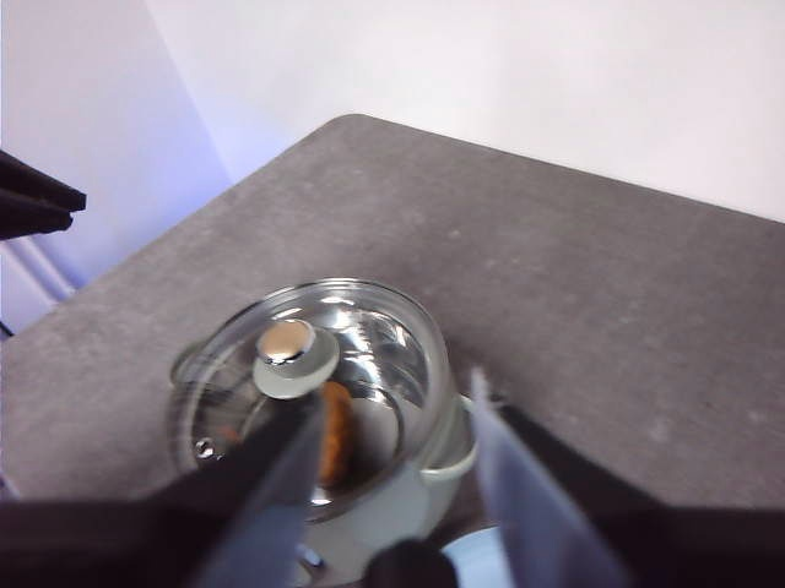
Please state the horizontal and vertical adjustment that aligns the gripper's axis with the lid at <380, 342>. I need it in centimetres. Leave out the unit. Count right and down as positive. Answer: (-2.0, 16.5)
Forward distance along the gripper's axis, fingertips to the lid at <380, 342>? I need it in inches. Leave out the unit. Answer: 14.2
